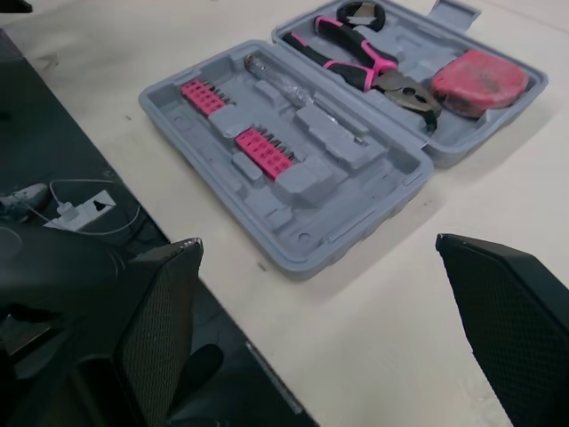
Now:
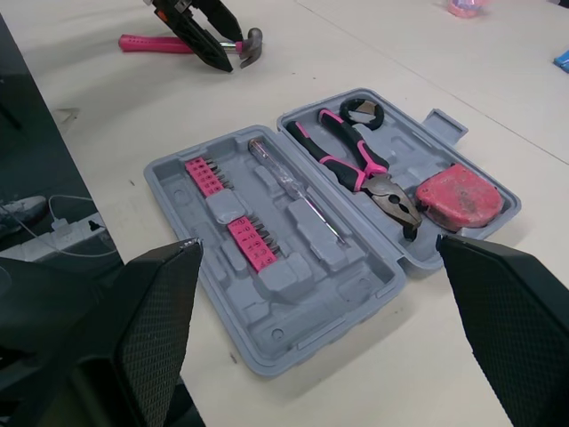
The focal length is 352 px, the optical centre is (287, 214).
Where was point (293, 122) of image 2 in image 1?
[289, 33]
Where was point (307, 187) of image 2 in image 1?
[313, 93]
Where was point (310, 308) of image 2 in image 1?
[335, 206]
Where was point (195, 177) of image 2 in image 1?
[193, 99]
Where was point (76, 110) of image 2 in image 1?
[56, 56]
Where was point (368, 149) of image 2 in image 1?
[373, 48]
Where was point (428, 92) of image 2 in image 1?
out of view
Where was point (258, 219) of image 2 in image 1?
[267, 130]
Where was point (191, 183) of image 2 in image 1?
[190, 107]
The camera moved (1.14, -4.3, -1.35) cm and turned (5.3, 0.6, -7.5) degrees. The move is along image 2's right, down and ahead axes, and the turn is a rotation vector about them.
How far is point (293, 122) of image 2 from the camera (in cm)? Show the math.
Same point in image 1: (289, 33)
Lens distortion: small
Corrected for the turn = (289, 33) rotated by (-5.3, -0.6, 7.5) degrees = (306, 74)
Disparity in y = 74 - 122 = -48 px
Pixels from centre = 74 - 214 = -140 px
Depth = (focal length * move down - pixels from centre * move ahead) / disparity = (352 * (-4.3) - (-140) * (-1.35)) / (-48) = (-1513.6 - 189) / (-48) = -1702.6 / (-48) = 35.5 cm
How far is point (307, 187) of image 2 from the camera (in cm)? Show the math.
Same point in image 1: (313, 93)
Lens distortion: small
Corrected for the turn = (313, 93) rotated by (-5.3, -0.6, 7.5) degrees = (322, 132)
Disparity in y = 132 - 187 = -55 px
Pixels from centre = 132 - 214 = -82 px
Depth = (focal length * move down - pixels from centre * move ahead) / disparity = (352 * (-4.3) - (-82) * (-1.35)) / (-55) = (-1513.6 - 110.7) / (-55) = -1624.3 / (-55) = 29.5 cm
